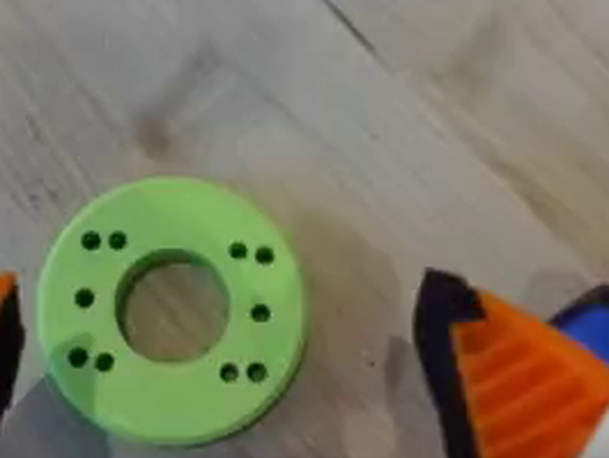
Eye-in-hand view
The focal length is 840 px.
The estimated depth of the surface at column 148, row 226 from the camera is 27.5 cm.
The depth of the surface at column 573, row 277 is 30.9 cm.
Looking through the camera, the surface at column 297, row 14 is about 32.1 cm away.
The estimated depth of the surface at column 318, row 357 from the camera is 29.1 cm.
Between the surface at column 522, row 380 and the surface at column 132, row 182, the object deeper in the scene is the surface at column 132, row 182.
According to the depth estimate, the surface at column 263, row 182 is 30.3 cm from the camera.
